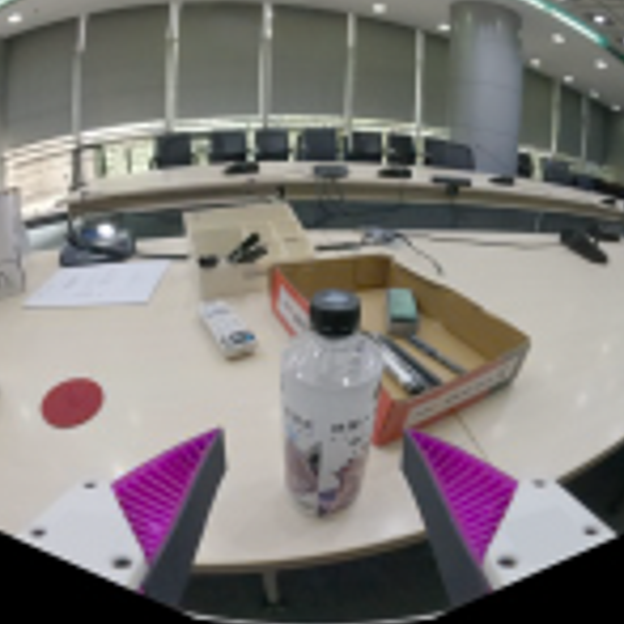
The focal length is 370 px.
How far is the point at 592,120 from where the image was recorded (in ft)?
21.167

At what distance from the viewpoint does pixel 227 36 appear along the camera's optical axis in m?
4.114

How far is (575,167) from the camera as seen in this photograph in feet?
22.836

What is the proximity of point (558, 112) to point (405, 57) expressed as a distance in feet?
13.750

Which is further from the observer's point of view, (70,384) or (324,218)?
(324,218)

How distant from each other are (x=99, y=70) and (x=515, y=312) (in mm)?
5628

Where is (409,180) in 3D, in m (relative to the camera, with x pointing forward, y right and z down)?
(2.030, 0.573, -0.769)

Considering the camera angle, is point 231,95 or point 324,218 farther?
point 231,95

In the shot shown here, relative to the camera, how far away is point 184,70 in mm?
4177

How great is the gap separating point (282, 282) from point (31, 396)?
40.3cm

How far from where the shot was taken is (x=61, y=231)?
13.203 ft

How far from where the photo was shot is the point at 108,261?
0.788 metres

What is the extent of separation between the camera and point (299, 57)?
460.5 centimetres

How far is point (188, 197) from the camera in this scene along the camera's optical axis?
6.047ft

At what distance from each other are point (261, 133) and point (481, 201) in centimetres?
357.3

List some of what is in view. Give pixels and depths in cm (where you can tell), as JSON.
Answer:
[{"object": "pale table", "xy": [562, 354], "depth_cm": 49.7}, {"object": "open cardboard box", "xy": [473, 337], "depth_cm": 51.5}, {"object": "clear plastic water bottle", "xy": [333, 401]}]

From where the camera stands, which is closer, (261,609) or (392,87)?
(261,609)

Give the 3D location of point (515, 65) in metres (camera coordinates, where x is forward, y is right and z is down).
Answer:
(3.361, 2.591, -3.091)
